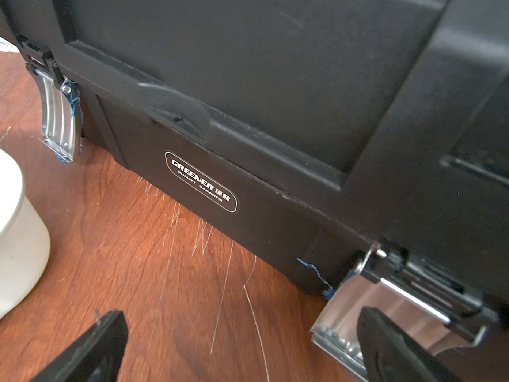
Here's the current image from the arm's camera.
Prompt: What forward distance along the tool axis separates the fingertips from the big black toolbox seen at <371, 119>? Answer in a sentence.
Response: In the gripper's forward direction, the gap from the tips to the big black toolbox seen at <371, 119> measures 1.2 centimetres.

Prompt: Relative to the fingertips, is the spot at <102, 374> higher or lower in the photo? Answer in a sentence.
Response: The spot at <102, 374> is lower in the photo.

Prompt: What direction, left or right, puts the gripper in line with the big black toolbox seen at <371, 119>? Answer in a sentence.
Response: Relative to the end effector, the big black toolbox seen at <371, 119> falls on the right.

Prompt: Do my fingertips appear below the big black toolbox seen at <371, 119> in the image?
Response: Yes.

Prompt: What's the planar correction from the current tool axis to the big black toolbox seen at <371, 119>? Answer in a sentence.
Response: The sideways and vertical offset from the gripper's axis to the big black toolbox seen at <371, 119> is 3.7 centimetres to the right and 7.1 centimetres up.

